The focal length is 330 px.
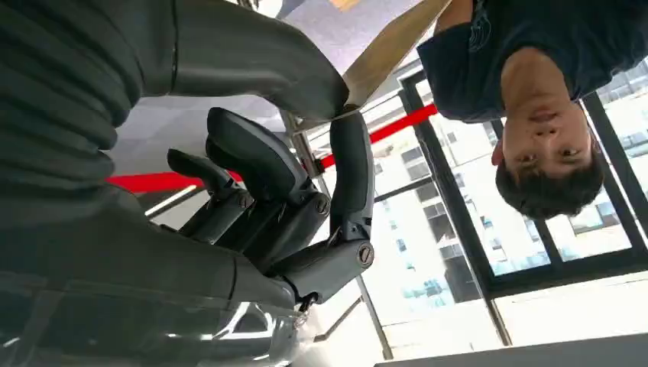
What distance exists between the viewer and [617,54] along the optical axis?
1.905ft

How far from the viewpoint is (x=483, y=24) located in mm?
648

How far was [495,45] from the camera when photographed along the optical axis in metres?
0.640

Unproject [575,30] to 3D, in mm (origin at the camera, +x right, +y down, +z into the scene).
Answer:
(445, -276, 579)

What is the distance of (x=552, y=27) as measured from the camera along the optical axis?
58.8 cm

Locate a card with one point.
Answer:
(393, 50)

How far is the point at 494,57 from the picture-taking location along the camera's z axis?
64.4 centimetres

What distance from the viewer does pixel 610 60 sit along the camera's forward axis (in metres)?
0.586

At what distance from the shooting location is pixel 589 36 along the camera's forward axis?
579 millimetres

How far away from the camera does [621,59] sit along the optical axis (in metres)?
0.583

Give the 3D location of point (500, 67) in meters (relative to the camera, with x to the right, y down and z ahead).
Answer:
(0.344, -0.230, 0.639)
